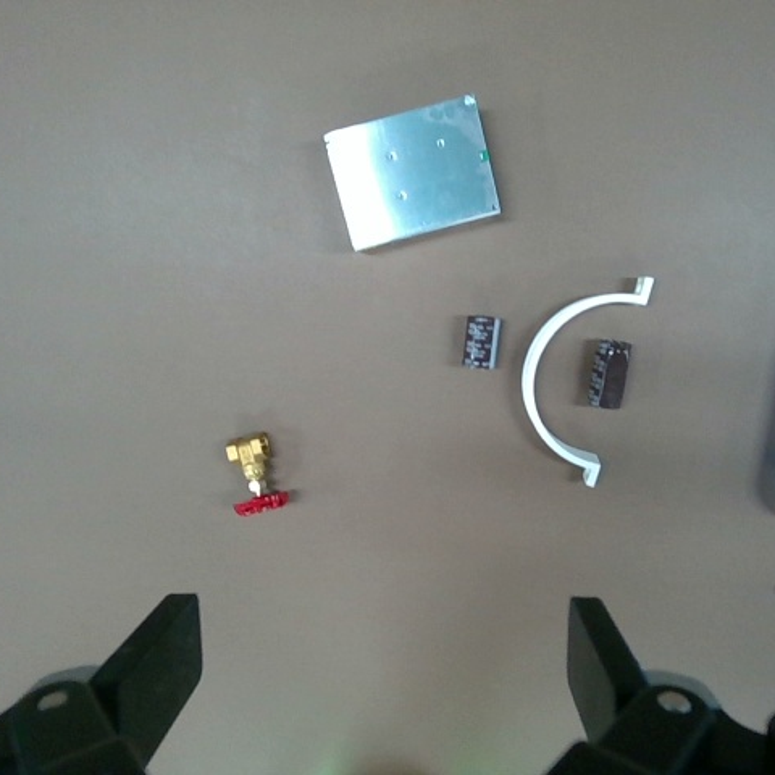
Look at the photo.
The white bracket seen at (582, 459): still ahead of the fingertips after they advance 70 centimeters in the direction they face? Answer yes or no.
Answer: no
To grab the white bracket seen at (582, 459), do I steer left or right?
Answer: I'd say right.
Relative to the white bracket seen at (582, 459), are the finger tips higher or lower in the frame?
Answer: In the frame, the finger tips appear lower than the white bracket seen at (582, 459).
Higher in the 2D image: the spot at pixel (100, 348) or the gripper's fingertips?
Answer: In the 2D image, the spot at pixel (100, 348) appears higher than the gripper's fingertips.
